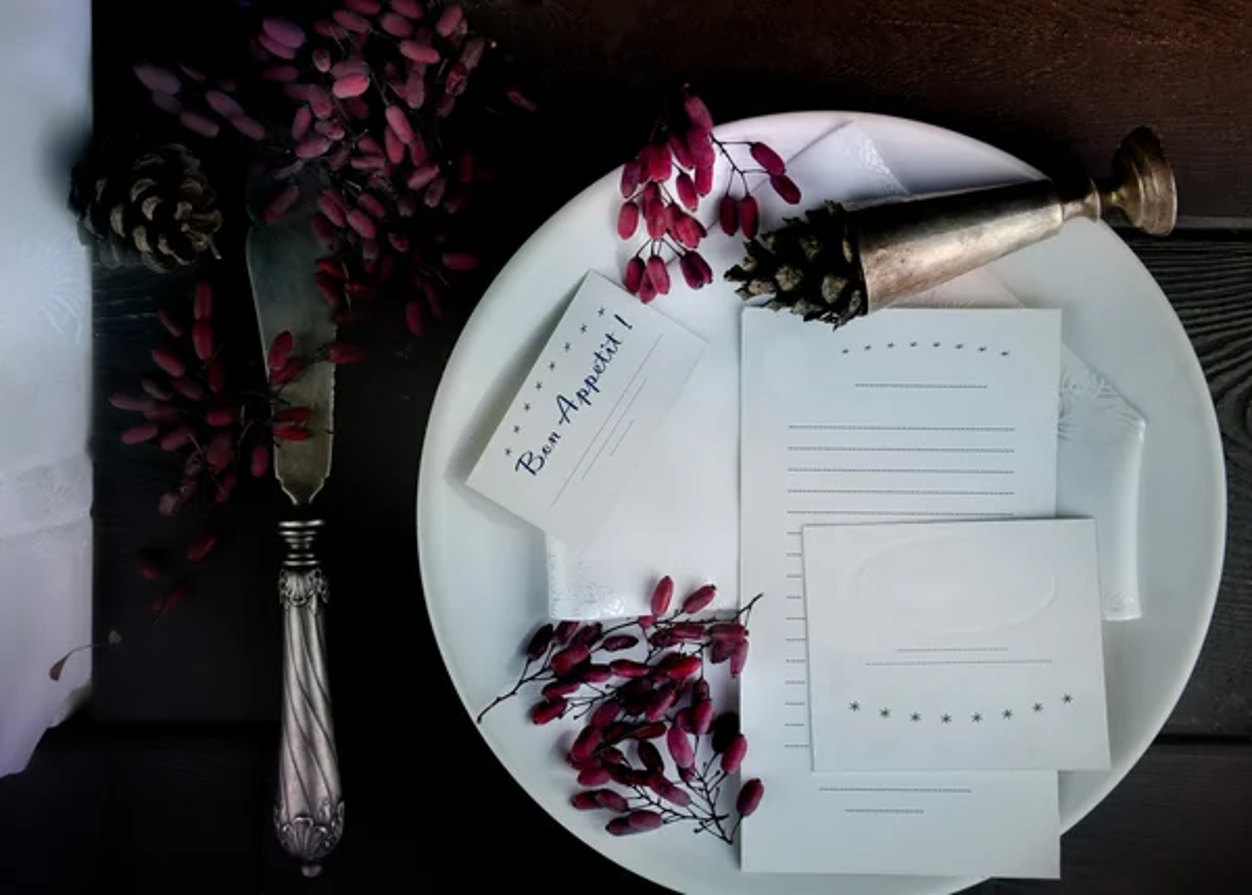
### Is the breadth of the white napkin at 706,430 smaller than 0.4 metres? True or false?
true

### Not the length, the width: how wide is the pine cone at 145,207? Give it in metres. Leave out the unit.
0.042

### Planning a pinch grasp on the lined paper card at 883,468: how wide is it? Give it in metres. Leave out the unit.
0.108

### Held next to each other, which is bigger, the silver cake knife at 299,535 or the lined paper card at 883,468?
silver cake knife

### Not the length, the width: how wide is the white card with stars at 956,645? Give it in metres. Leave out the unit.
0.102

